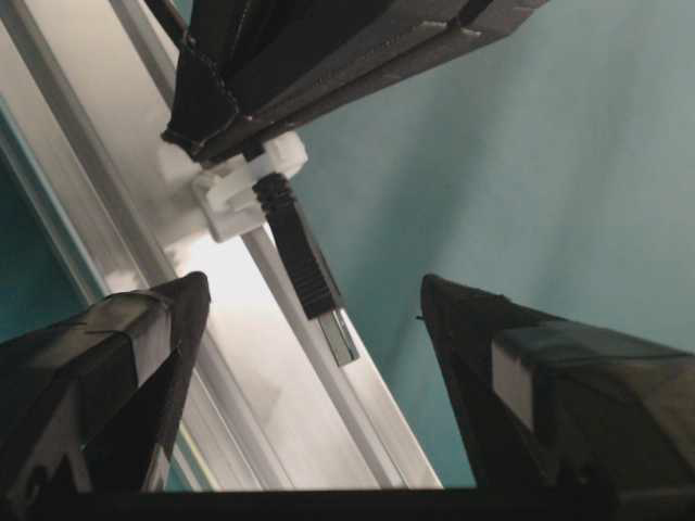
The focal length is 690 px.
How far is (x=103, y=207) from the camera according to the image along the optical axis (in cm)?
18.1

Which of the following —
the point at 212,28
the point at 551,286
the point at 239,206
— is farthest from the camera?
the point at 551,286

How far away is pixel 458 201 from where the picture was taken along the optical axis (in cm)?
27.3

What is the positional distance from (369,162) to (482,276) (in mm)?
63

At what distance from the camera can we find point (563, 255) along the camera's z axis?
11.47 inches

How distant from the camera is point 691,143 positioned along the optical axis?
1.154 ft

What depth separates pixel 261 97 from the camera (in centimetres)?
13.3

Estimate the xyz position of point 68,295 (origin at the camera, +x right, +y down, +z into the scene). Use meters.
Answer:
(-0.076, 0.012, 0.197)

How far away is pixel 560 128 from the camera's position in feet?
1.018

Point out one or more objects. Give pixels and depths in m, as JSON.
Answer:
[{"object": "plug", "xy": [307, 265], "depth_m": 0.145}]

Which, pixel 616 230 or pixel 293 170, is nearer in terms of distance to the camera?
pixel 293 170

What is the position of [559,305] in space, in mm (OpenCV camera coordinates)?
(92, 21, 284)

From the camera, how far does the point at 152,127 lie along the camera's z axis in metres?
0.192

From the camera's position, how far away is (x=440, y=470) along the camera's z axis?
23.9 centimetres

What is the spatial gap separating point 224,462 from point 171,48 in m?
0.117

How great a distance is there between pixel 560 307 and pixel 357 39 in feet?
0.654

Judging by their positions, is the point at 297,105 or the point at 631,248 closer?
the point at 297,105

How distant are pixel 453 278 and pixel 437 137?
0.058 m
